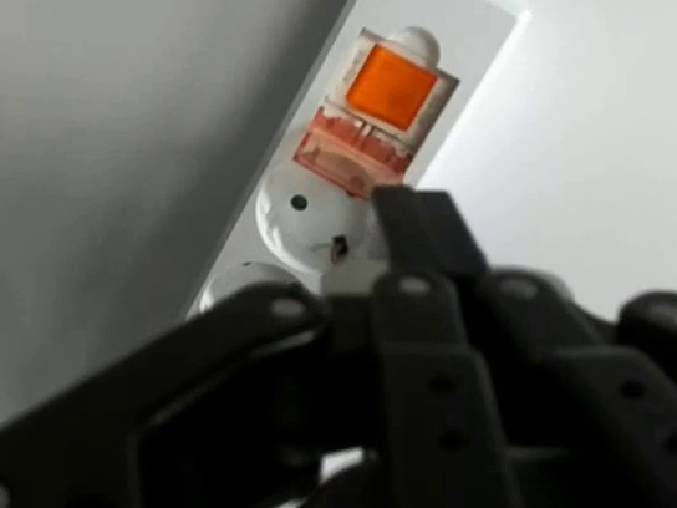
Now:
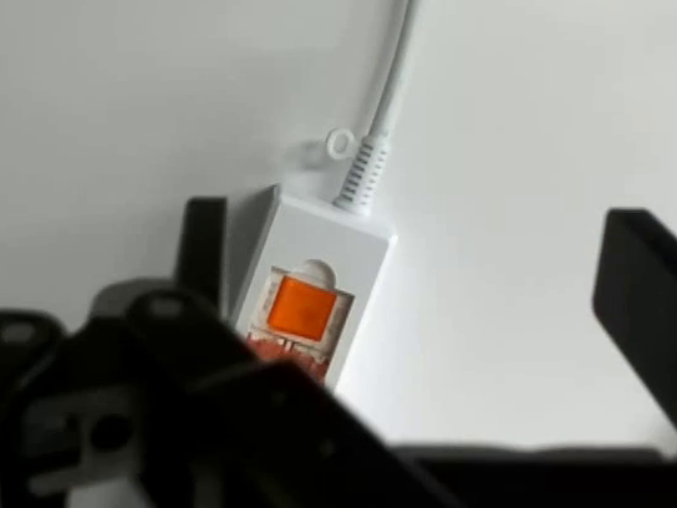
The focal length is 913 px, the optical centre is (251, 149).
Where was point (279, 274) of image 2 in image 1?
[370, 40]
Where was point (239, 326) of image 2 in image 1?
[309, 99]
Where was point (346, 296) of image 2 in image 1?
[449, 80]
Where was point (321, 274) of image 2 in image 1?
[423, 48]
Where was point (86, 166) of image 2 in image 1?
out of view
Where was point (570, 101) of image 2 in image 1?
out of view
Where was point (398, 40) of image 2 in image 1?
out of view
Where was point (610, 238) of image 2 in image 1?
on the gripper
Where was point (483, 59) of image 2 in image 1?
out of view
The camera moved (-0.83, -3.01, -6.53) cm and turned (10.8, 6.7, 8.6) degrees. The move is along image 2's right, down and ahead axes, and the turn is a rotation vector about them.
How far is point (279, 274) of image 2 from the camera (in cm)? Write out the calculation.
Same point in image 1: (370, 40)
Lens distortion: small
Without the rotation = (370, 40) rotated by (-10.8, -6.7, -8.6) degrees = (258, 204)
Disparity in y = 204 - 274 = -70 px
Pixels from centre = 204 - 149 = 55 px
Depth = (focal length * move down - pixels from centre * move ahead) / disparity = (913 * (-3.01) - 55 * (-6.53)) / (-70) = (-2748.13 - (-359.15)) / (-70) = -2388.98 / (-70) = 34.1 cm
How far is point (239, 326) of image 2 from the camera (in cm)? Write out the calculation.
Same point in image 1: (309, 99)
Lens distortion: small
Without the rotation = (309, 99) rotated by (-10.8, -6.7, -8.6) degrees = (207, 271)
Disparity in y = 271 - 326 = -55 px
Pixels from centre = 271 - 149 = 122 px
Depth = (focal length * move down - pixels from centre * move ahead) / disparity = (913 * (-3.01) - 122 * (-6.53)) / (-55) = (-2748.13 - (-796.66)) / (-55) = -1951.47 / (-55) = 35.5 cm
